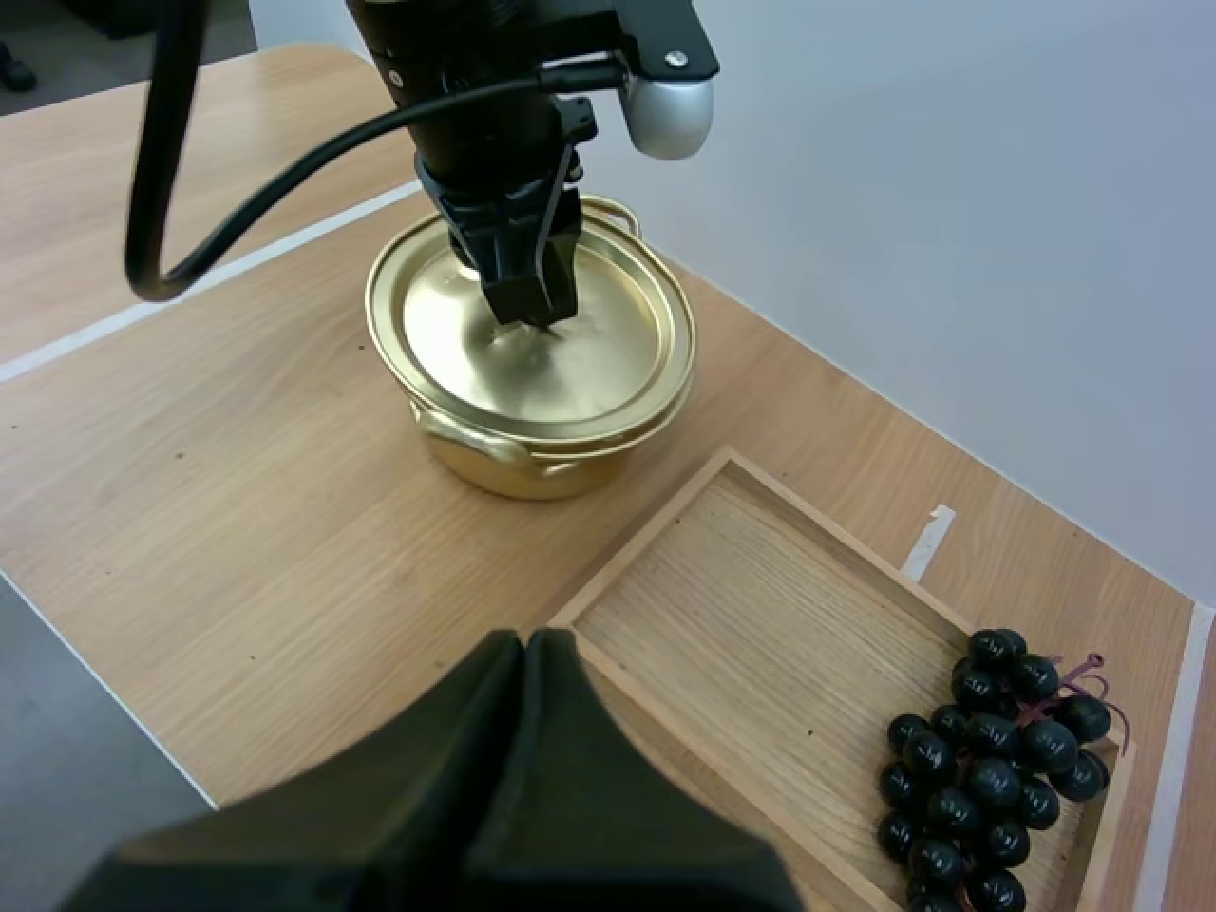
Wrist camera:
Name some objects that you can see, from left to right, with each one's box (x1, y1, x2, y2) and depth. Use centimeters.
wooden tray: [551, 450, 1132, 912]; 37.3 cm
black grape bunch: [878, 629, 1130, 912]; 30.7 cm

